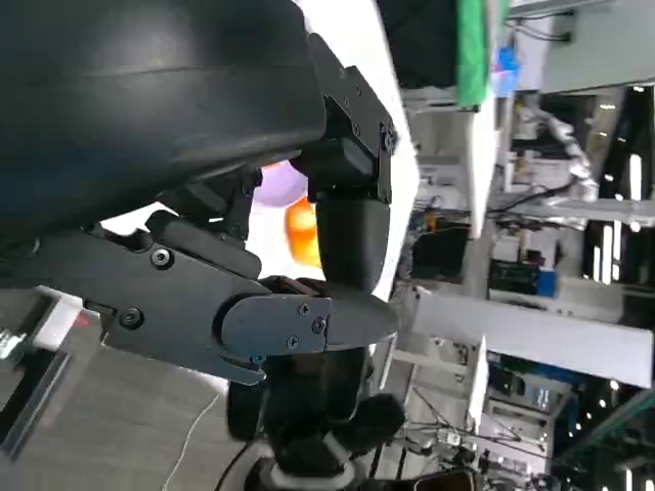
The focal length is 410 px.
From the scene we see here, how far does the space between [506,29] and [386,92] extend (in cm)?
99.1

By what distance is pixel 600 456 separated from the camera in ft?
12.917

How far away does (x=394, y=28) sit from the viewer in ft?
2.989

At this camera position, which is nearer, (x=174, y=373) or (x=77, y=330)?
(x=77, y=330)

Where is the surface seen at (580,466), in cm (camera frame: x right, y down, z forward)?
(248.8, 221.9, 399.8)

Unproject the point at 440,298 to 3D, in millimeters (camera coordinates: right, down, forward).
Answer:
(887, 423, 3327)

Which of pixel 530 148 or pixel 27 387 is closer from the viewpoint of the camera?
pixel 27 387

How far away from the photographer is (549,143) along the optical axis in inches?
98.09

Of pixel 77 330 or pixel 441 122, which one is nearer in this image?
pixel 77 330

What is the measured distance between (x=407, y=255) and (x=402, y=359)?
0.937 m

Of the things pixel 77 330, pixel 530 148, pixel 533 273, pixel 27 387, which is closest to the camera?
pixel 27 387

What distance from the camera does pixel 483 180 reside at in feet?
4.621

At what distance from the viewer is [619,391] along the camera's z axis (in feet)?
12.858

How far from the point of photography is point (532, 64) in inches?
55.93

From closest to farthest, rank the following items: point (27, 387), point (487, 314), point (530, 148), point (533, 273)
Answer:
point (27, 387) → point (530, 148) → point (487, 314) → point (533, 273)

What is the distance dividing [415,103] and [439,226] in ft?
5.928

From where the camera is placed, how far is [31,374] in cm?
77.9

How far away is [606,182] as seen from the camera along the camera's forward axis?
4.385 m

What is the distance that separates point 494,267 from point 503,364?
1.282 meters

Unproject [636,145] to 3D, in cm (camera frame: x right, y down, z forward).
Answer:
(326.6, -109.8, 429.2)

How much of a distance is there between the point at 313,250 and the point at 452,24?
2.289 feet

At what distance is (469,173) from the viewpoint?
1.230m

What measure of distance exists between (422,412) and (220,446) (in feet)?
7.983
